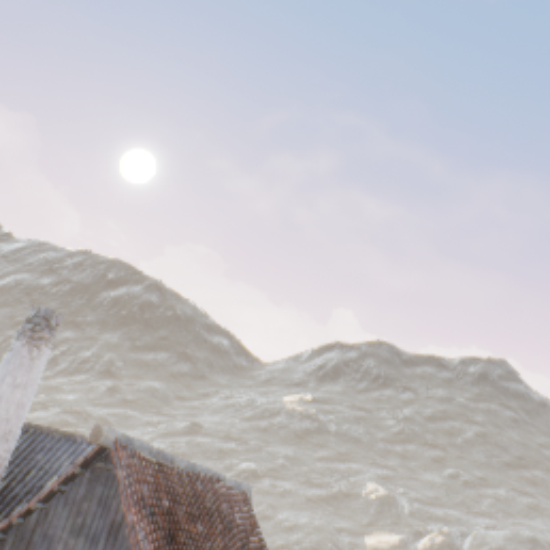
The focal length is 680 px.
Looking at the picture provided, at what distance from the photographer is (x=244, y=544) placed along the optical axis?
56.4 ft

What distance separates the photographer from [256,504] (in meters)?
64.6

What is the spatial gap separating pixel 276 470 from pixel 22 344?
64531 millimetres

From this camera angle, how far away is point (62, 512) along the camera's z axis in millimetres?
12986

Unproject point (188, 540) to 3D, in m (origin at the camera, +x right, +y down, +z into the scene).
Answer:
(-1.58, 5.08, 14.13)

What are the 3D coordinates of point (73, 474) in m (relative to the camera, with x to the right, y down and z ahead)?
(-3.51, 3.48, 13.01)

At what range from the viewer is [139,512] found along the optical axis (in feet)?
41.7

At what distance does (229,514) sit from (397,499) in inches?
2313

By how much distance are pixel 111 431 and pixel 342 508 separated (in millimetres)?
60319

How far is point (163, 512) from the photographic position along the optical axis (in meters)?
13.6

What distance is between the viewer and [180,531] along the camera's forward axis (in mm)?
13907

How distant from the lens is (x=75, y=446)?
16.4 m

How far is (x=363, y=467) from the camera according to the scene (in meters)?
82.2

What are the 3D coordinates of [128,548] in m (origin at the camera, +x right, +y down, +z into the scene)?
(-2.38, 4.56, 12.38)

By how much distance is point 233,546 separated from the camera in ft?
54.0

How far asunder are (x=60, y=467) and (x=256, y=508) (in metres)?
50.3
